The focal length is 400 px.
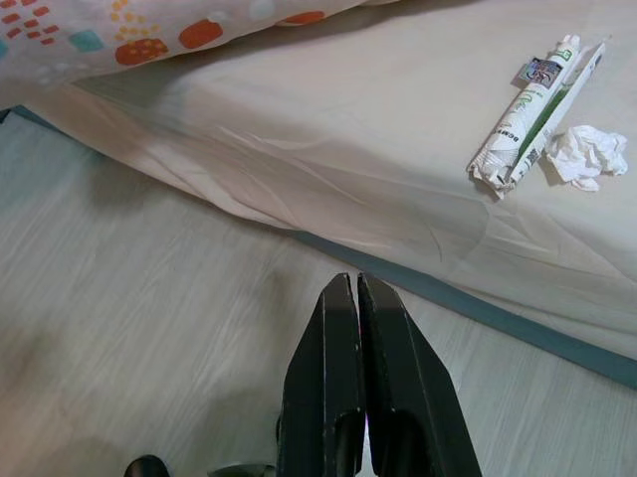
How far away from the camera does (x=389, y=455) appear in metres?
0.069

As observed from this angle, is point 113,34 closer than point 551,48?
Yes

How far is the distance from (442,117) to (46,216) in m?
0.822

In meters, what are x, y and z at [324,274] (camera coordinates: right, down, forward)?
(0.006, 0.079, 0.703)

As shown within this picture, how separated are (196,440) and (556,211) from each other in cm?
62.4

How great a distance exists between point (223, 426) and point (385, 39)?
1.998 feet

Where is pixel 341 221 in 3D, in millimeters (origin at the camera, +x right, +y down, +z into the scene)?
(21, -9, 409)

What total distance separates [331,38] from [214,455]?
62.5cm

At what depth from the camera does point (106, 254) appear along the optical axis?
0.750m

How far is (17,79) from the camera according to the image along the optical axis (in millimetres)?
271

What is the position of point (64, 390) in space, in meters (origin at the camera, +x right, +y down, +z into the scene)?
(-0.441, 0.275, 0.672)

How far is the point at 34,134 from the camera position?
2.874ft

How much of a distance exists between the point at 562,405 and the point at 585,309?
402mm

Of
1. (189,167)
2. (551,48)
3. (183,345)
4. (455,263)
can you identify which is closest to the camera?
(551,48)

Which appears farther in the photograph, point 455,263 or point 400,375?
point 455,263

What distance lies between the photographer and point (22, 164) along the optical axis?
85.2 cm

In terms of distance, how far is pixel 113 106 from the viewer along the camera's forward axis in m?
0.423

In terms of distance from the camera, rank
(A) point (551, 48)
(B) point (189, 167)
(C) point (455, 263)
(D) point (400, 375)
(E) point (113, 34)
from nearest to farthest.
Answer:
(D) point (400, 375)
(E) point (113, 34)
(A) point (551, 48)
(C) point (455, 263)
(B) point (189, 167)

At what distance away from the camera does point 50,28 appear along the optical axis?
25.0cm

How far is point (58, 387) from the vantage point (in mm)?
674

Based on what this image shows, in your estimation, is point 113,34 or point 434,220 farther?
point 434,220

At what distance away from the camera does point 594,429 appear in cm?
61.4

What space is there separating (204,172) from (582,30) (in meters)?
0.398
